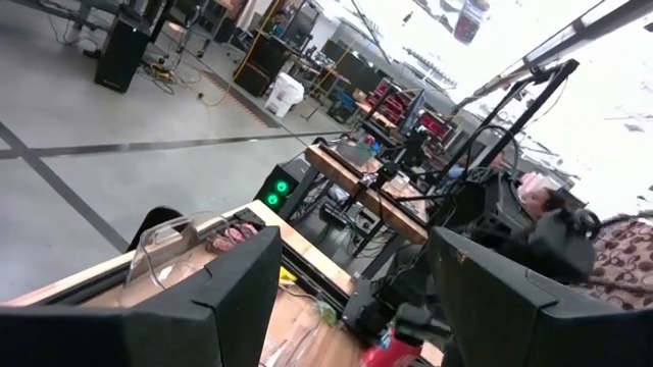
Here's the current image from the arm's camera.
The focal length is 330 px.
**Kindly provide the distance between the surface at (97, 122) and the surface at (79, 153).
1: 51 cm
2: 27 cm**
1

**Say which is more distant from the camera: the surface at (44, 242) or the surface at (95, 98).
1: the surface at (44, 242)
2: the surface at (95, 98)**
2

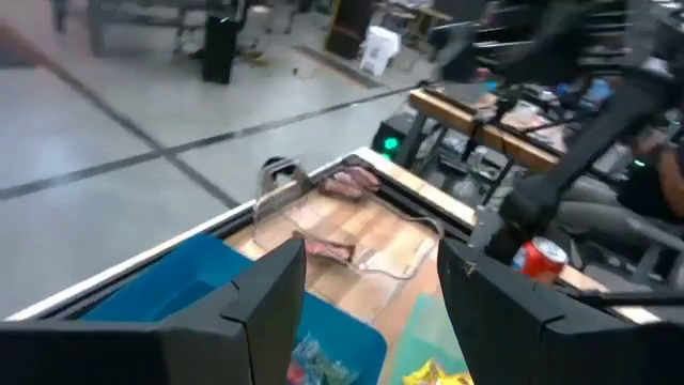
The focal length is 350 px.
**Kindly provide the distance between the surface at (227, 18) and the surface at (650, 354).
1: 351 cm
2: 236 cm**
1

**Say which is more distant from the camera: the surface at (335, 187) or the surface at (650, 354).
1: the surface at (335, 187)
2: the surface at (650, 354)**
1

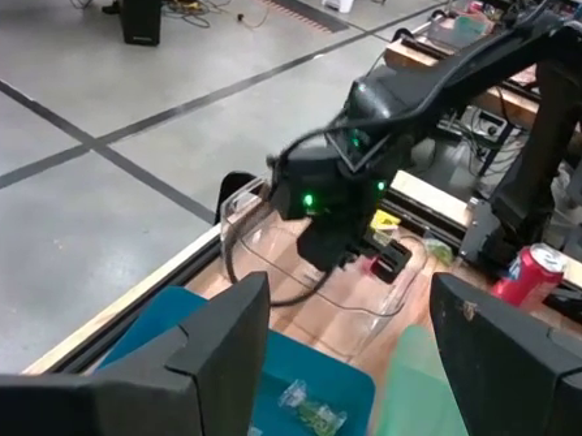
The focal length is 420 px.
**Kindly provide the distance between the surface at (451, 149) and the surface at (313, 367).
1: 160 cm
2: 266 cm**
2

**Say which is more distant from the camera: the surface at (451, 149) or the surface at (400, 302).
1: the surface at (451, 149)
2: the surface at (400, 302)**
1

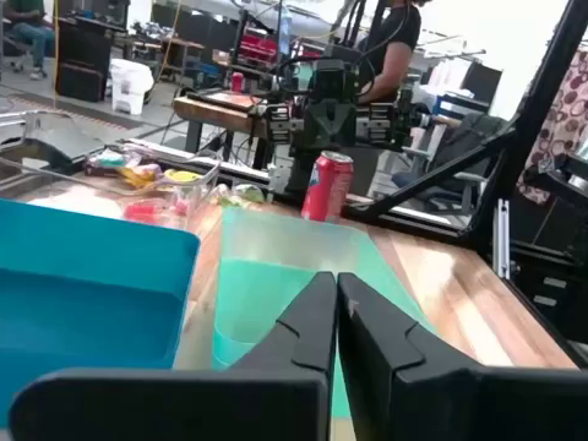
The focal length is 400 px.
**Kindly provide the distance between the surface at (406, 355) and the surface at (210, 339).
1: 51 cm
2: 20 cm
3: 32 cm**
3

**Say which is more distant from the camera: the surface at (210, 339) or the surface at (118, 364).
1: the surface at (210, 339)
2: the surface at (118, 364)**
1

